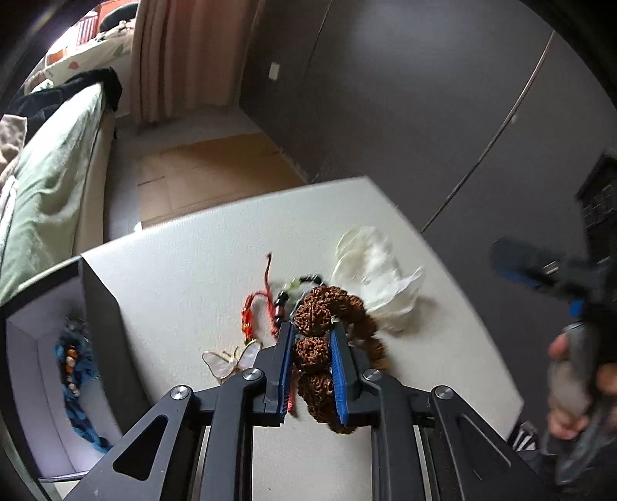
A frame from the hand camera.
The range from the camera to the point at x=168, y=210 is 28.3 inches.
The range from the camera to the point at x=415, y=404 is 2.7 inches.
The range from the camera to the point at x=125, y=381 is 3.5 inches.
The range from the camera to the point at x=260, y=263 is 7.3 inches.
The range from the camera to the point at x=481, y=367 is 7.1 inches.
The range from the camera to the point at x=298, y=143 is 36.6 inches.
